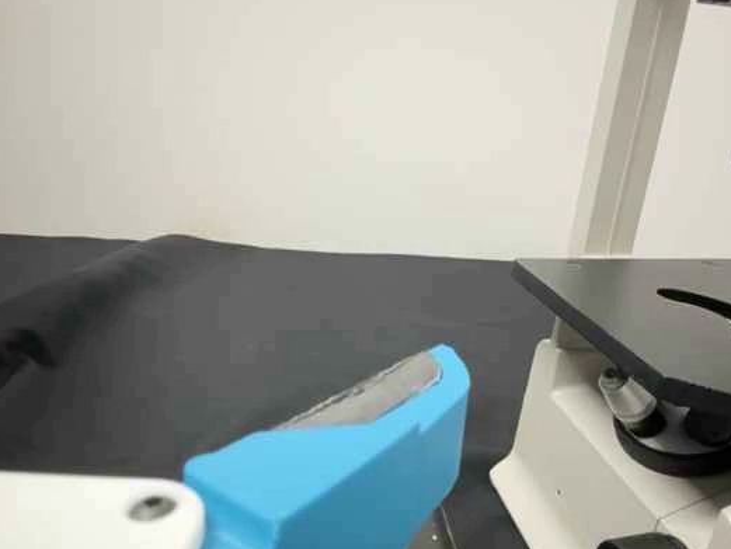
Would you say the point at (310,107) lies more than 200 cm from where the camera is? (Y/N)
N
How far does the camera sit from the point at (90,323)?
78.4 cm
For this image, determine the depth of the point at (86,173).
124.5 cm
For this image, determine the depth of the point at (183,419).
61.3 cm
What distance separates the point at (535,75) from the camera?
112.4 cm
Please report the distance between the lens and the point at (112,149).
122.5 cm
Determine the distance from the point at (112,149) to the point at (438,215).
65.6 cm
